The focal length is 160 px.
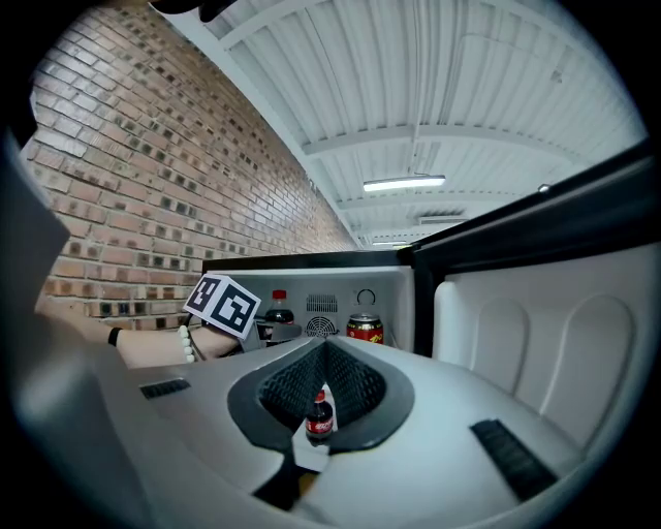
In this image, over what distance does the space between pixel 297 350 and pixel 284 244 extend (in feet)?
4.09

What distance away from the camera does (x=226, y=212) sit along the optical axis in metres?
0.73

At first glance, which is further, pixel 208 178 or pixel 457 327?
pixel 208 178

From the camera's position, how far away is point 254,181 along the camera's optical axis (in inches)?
35.96

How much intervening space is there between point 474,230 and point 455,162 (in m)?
2.71

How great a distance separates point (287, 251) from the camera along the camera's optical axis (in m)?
1.30

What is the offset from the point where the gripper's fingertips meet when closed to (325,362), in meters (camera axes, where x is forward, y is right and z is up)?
(-0.007, 0.004, -0.019)

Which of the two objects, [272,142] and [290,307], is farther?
[272,142]

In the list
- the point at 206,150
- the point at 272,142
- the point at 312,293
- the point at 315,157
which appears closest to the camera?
the point at 312,293

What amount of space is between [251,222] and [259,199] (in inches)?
7.28

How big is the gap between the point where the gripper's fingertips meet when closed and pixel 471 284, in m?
0.11

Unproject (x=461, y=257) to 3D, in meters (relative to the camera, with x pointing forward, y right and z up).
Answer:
(0.093, 0.095, 0.002)

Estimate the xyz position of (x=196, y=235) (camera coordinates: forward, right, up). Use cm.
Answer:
(58.0, -60.9, 11.9)

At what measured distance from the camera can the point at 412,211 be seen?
10.529 feet

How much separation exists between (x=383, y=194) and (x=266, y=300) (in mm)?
3007

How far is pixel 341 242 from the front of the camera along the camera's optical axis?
3.03 meters

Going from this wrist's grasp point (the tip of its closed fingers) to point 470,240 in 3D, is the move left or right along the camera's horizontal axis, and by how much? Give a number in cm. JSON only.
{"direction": "right", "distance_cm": 10.4}

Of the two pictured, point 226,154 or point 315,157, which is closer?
point 226,154

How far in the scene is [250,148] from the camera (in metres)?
0.84

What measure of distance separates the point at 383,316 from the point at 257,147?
49.84 inches

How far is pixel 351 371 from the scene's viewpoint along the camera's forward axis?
7.8 cm

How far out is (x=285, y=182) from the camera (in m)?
1.25

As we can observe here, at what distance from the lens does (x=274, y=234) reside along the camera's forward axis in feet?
3.73

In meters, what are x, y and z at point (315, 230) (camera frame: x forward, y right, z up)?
(1.873, -0.179, 0.369)

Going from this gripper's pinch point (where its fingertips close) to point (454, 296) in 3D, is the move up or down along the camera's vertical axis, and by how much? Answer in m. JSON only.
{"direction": "up", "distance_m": 0.028}

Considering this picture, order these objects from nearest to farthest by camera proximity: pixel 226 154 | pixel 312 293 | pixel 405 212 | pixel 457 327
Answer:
pixel 457 327, pixel 312 293, pixel 226 154, pixel 405 212

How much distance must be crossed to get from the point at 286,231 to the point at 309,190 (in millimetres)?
717
